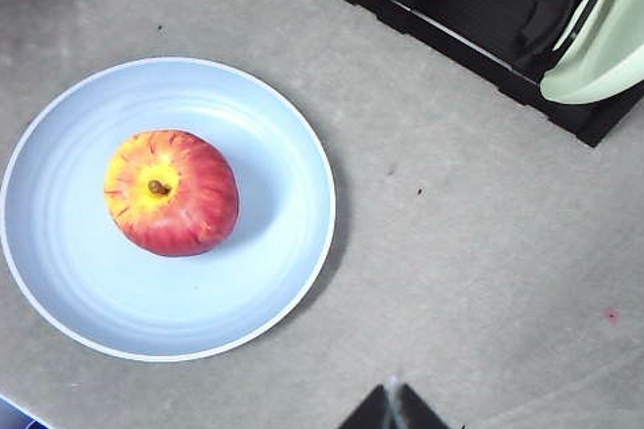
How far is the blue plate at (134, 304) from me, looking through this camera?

38cm

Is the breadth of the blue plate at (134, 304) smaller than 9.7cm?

No

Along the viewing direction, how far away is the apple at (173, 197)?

34cm

